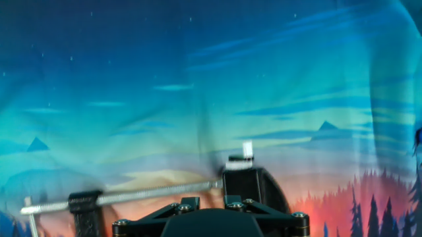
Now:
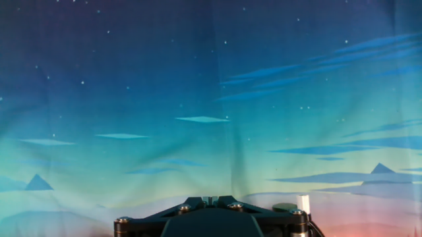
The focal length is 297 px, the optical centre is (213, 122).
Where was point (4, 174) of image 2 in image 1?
[8, 138]
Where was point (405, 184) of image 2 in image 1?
[347, 138]
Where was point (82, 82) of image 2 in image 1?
[71, 58]
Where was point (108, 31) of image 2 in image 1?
[91, 13]
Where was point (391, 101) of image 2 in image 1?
[334, 67]
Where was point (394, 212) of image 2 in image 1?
[339, 163]
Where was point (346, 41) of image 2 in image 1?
[295, 15]
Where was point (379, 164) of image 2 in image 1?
[325, 122]
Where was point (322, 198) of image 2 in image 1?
[276, 152]
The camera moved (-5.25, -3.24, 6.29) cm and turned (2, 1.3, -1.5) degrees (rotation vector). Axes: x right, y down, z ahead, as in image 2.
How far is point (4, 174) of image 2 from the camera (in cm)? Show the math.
Same point in image 1: (8, 138)
Lens distortion: small
With the camera's turn undone = (8, 138) rotated by (-2, -1.3, 1.5) degrees = (-3, 143)
Disparity in y = 143 - 174 = -31 px
Pixels from centre = 143 - 122 = 21 px
Depth = (focal length * move down - pixels from centre * move ahead) / disparity = (297 * (-3.24) - 21 * 6.29) / (-31) = (-962.28 - 132.09) / (-31) = -1094.37 / (-31) = 35.3 cm
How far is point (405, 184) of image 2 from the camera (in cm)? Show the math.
Same point in image 1: (347, 138)
Lens distortion: small
With the camera's turn undone = (347, 138) rotated by (-2, -1.3, 1.5) degrees = (339, 152)
Disparity in x = 339 - 405 = -66 px
Pixels from centre = 339 - 213 = 126 px
Depth = (focal length * move right - pixels from centre * move ahead) / disparity = (297 * (-5.25) - 126 * 6.29) / (-66) = (-1559.25 - 792.54) / (-66) = -2351.79 / (-66) = 35.6 cm
